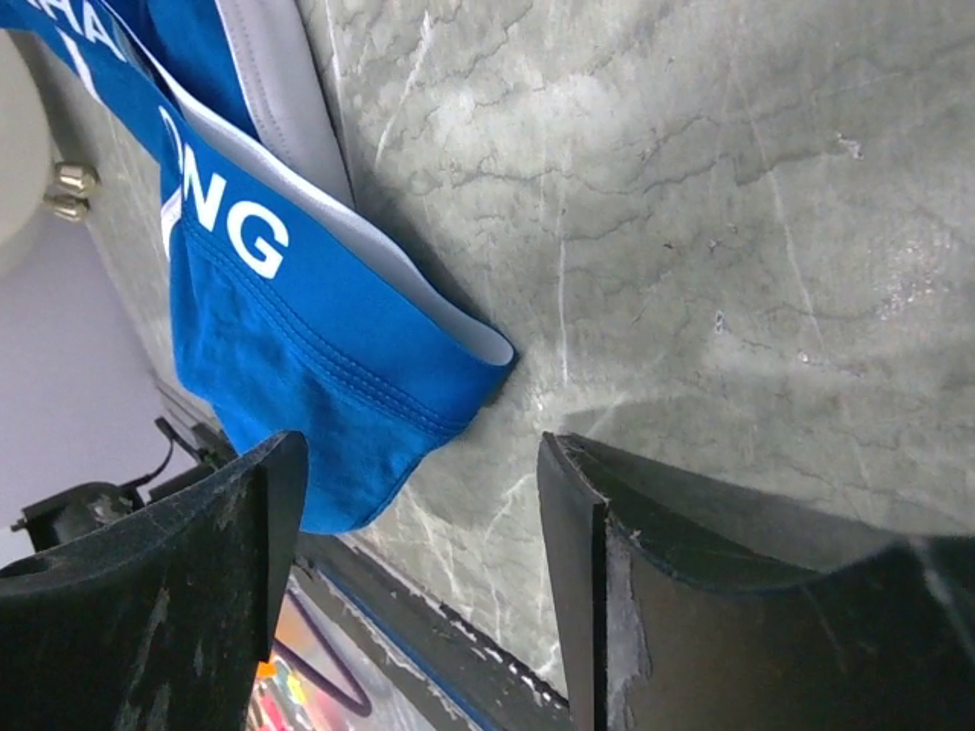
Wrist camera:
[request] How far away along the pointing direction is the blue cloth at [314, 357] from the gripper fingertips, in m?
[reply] approximately 0.024 m
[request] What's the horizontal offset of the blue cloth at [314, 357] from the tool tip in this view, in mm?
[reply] left: 28 mm
